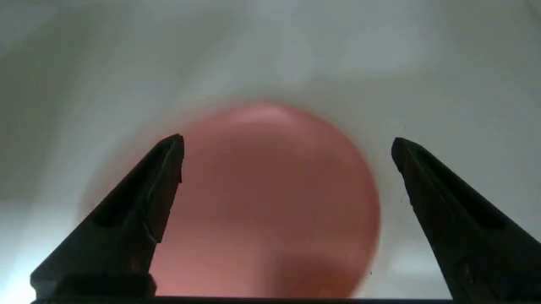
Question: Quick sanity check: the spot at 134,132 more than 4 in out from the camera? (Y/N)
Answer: Y

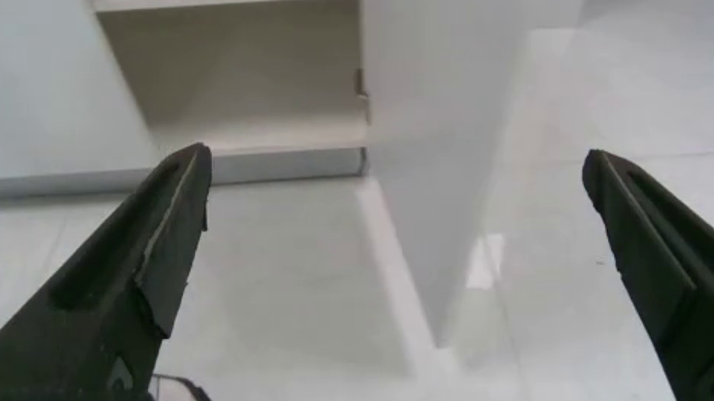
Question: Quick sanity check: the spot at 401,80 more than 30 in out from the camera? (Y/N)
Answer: N

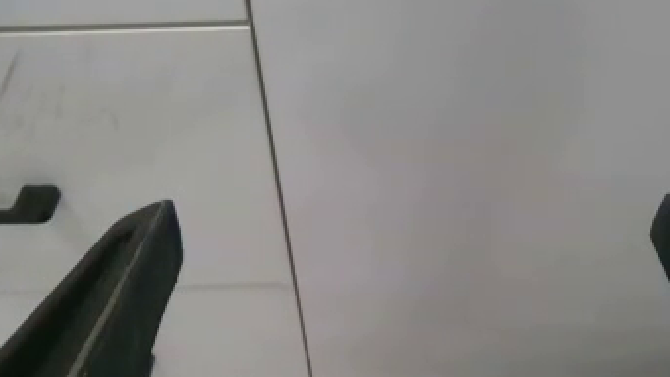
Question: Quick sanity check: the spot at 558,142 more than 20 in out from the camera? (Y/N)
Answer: N

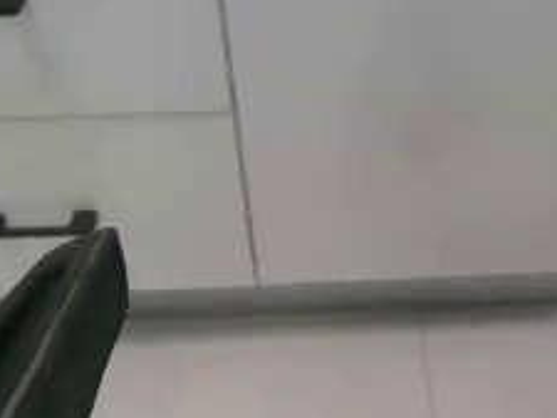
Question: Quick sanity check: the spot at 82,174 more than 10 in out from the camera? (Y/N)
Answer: Y

